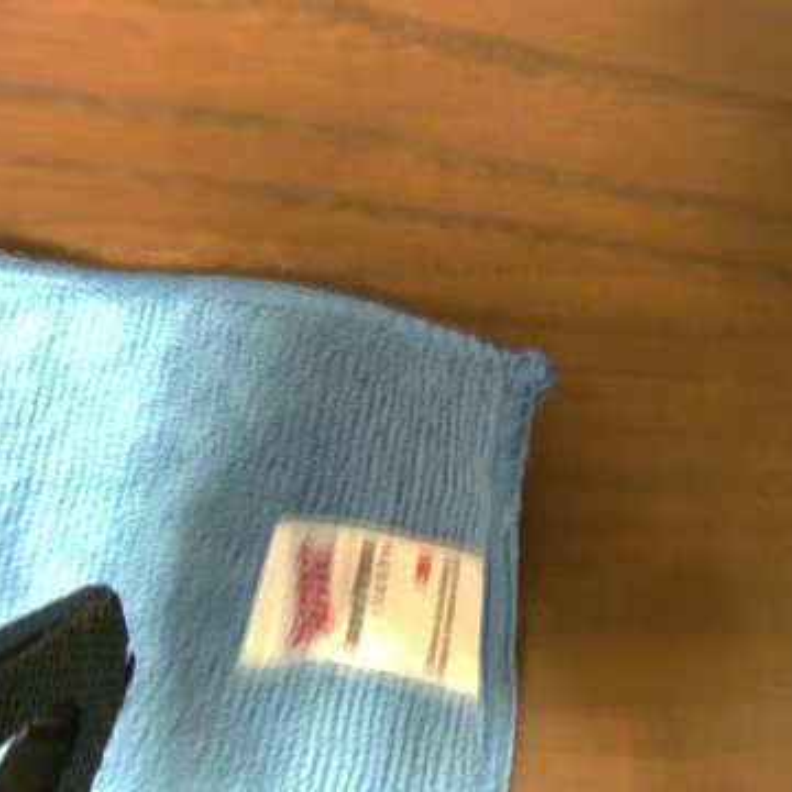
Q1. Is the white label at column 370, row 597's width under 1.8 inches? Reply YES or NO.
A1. YES

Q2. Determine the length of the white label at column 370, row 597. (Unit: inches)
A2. It comes to about 1.4 inches.

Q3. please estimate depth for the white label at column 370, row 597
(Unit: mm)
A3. 112 millimeters.

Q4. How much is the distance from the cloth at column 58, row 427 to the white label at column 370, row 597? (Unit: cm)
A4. About 5.7 centimeters.

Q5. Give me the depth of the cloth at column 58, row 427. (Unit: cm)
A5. 11.4 centimeters or so.

